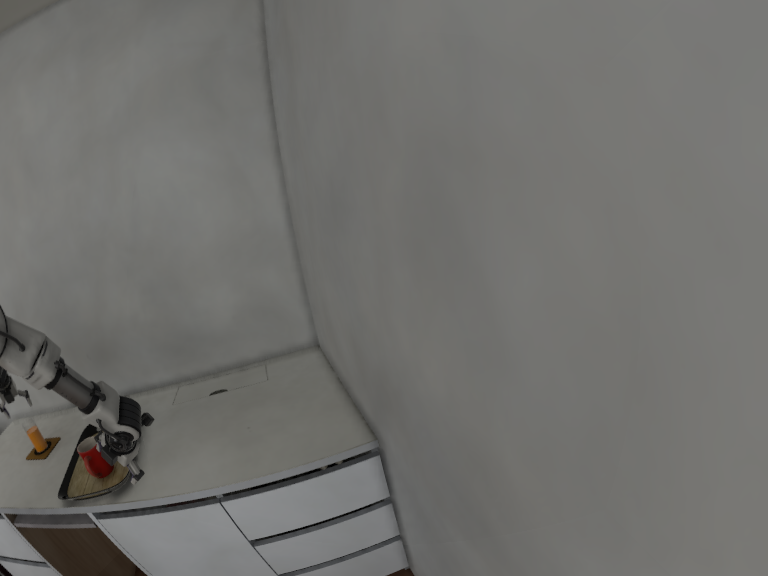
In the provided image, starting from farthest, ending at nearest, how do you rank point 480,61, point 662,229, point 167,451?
point 167,451
point 480,61
point 662,229

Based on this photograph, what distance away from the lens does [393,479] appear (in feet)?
2.262

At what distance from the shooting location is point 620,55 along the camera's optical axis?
8.5cm

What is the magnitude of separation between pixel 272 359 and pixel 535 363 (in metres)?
1.181

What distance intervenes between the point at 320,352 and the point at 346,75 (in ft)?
3.381

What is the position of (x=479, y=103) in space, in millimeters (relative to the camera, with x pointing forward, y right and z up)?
(175, 59, 114)

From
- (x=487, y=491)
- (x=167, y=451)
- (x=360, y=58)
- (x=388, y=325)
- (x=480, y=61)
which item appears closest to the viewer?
(x=480, y=61)

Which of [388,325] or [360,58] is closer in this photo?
[360,58]

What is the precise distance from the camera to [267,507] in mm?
635

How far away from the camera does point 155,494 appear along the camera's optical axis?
53.0cm

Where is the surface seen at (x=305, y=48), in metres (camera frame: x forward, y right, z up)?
(0.496, -0.150, 0.456)

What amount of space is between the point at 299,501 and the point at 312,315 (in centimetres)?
73.1

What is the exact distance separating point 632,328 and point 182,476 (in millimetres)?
890

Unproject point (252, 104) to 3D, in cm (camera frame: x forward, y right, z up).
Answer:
(101.6, -48.8, 68.1)

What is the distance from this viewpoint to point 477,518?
0.315 m

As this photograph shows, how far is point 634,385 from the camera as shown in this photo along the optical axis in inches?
4.80

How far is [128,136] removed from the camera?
852mm

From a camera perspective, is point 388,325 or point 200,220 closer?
point 388,325

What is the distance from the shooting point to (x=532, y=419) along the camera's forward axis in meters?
0.202

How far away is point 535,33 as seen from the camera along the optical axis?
11.8cm

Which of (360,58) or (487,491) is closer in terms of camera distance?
(487,491)

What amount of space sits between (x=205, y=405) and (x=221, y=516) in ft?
1.370

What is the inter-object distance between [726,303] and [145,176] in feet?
4.466
